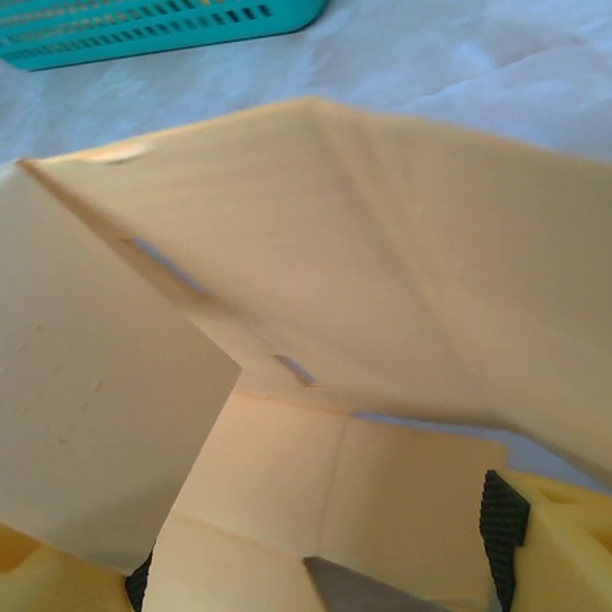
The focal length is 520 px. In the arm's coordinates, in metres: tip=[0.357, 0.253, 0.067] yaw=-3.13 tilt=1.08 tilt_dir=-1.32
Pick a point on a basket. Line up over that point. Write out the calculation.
Basket: at (36, 25)
Where the gripper would land: (402, 540)
Gap right in the picture ≈ -0.198 m
Gap up in the picture ≈ 0.310 m
Picture right, in the arm's axes = (cos(yaw), sin(yaw)) = (cos(-3.13), sin(-3.13)) = (-1.000, -0.012)
Picture up, in the arm's axes = (-sin(yaw), cos(yaw)) = (0.012, -1.000)
Move = gap right × picture right + gap up × picture up = -0.198 × (-1.000, -0.012) + 0.310 × (0.012, -1.000) = (0.202, -0.308) m
New position = tip + move = (0.357, 0.253) + (0.202, -0.308) = (0.559, -0.055) m
Distance to move = √(0.202² + (-0.308)²) = 0.368 m
Already lined up (within 0.02 m)? 0.368 ≥ 0.02, so no
